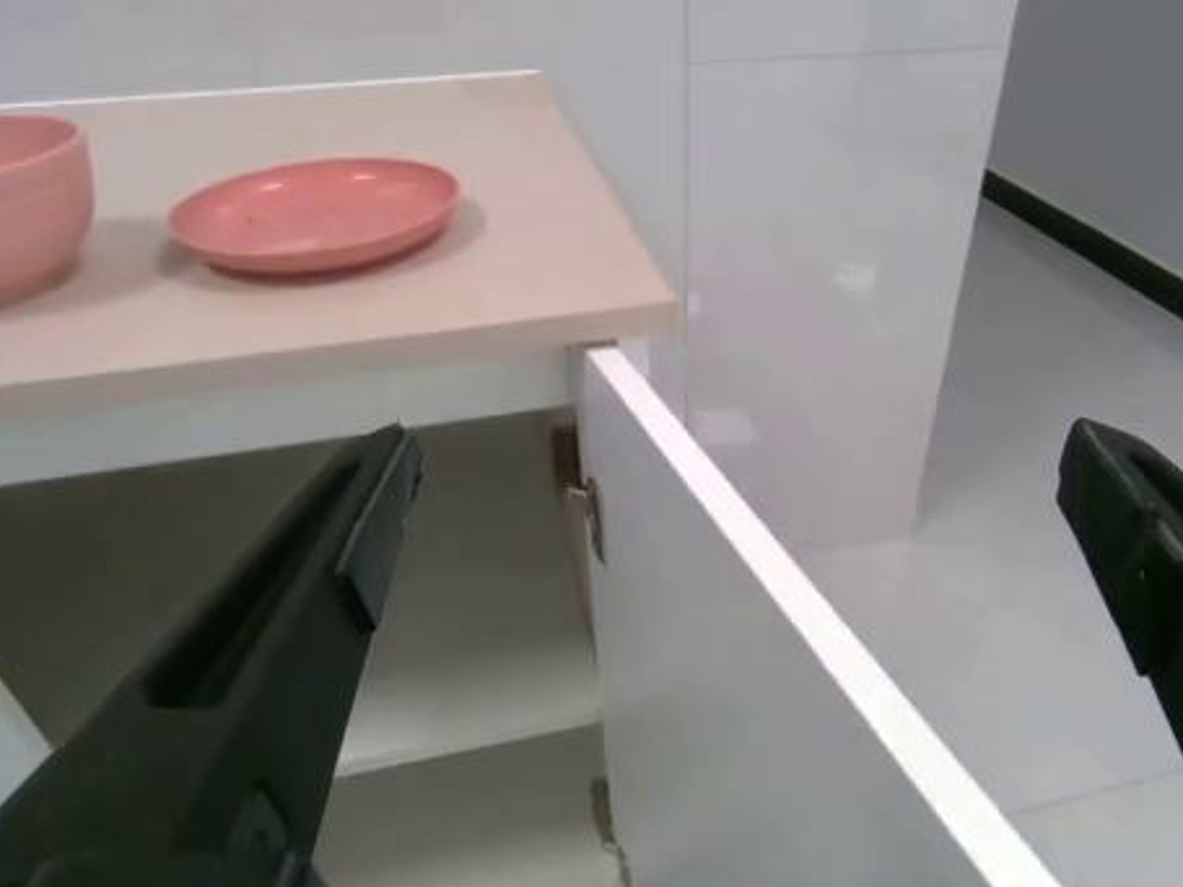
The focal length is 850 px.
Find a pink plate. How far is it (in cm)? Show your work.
Position in the image: (299, 219)
Edges: (176, 233), (457, 200)
Size in the image = √((457 − 176)² + (233 − 200)²) = 283 px
Actual size ≈ 16.0 cm
Distance from the camera = focal length × actual size / size in the image = 850 × 16.0 / 283 = 48.1 cm
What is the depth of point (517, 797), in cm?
87.1
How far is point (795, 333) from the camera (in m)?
1.20
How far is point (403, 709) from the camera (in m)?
0.66
